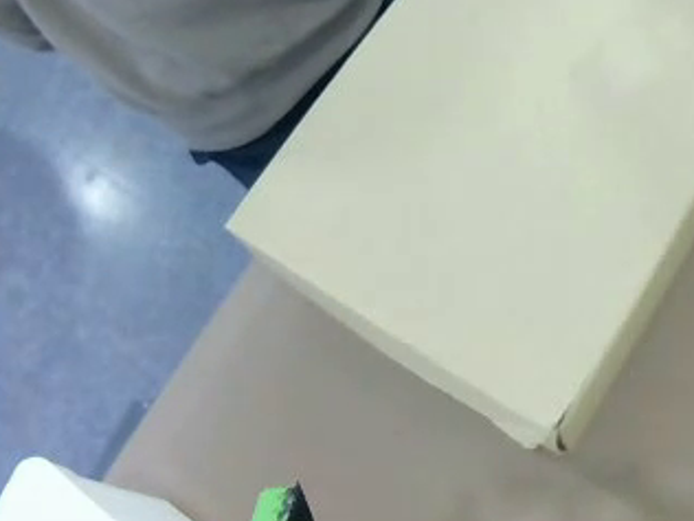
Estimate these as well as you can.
Tell me the distance from the viewpoint to the point at (220, 242). Roughly is fine.
Answer: around 176 centimetres
Tell me the distance from the viewpoint to the point at (648, 47). Roughly is fine.
Answer: around 41 centimetres
Tell me the distance from the viewpoint to the point at (486, 146). Roughly is fine.
Answer: around 42 centimetres
Tell me the distance from the viewpoint to the point at (45, 119). Roughly is fine.
Answer: around 207 centimetres
Tell me the distance from the viewpoint to the point at (154, 154). Roughly is fine.
Answer: around 190 centimetres
